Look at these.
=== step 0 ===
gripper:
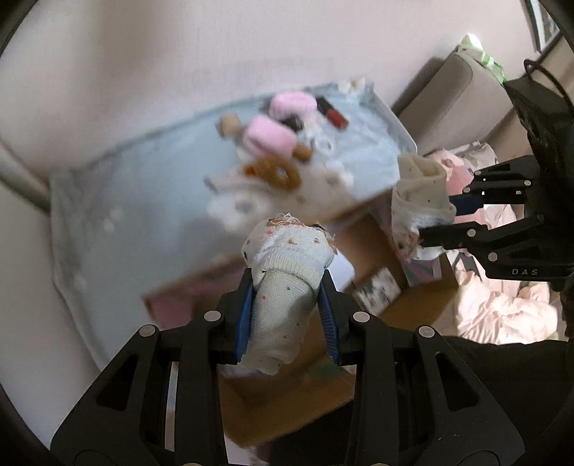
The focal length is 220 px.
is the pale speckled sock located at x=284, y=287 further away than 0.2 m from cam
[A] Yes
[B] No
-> [B]
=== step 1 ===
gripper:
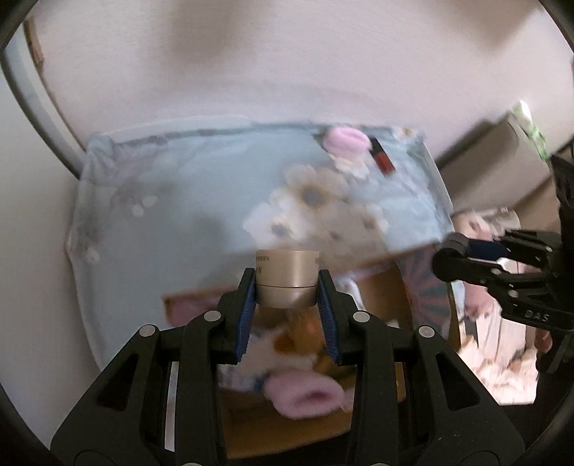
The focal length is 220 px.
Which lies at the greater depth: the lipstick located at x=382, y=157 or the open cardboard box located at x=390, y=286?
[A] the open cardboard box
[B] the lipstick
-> [B]
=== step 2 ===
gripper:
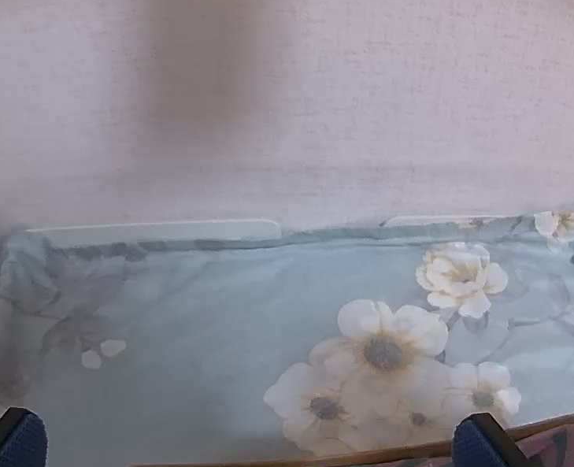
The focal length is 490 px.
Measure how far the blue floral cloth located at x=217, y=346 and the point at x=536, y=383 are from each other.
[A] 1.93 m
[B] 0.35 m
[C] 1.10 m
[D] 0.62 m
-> [B]
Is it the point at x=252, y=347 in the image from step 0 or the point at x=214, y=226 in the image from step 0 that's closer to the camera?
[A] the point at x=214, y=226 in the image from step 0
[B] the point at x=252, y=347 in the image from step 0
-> [B]
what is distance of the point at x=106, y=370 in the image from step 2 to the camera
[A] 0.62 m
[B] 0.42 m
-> [B]
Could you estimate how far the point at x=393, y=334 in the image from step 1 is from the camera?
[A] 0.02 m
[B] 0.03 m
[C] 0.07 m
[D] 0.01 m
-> [C]
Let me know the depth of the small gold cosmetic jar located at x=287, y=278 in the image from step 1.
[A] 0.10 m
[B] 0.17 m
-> [A]
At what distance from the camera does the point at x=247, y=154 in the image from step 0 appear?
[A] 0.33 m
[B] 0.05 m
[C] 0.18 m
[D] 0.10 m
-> [A]
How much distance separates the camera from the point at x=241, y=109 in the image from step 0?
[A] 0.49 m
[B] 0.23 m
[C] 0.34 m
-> [C]
